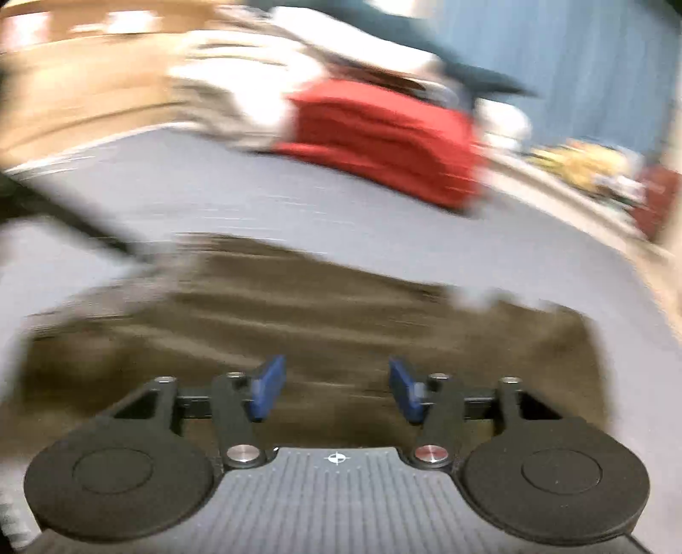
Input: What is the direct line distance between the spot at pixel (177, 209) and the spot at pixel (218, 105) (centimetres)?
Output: 54.5
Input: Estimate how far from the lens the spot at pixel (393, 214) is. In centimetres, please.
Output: 70.2
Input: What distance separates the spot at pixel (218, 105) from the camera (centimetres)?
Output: 84.8
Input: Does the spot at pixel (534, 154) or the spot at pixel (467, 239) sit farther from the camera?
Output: spot at pixel (534, 154)
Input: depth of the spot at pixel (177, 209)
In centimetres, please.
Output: 53.6
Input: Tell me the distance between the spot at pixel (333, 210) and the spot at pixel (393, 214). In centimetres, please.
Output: 14.1
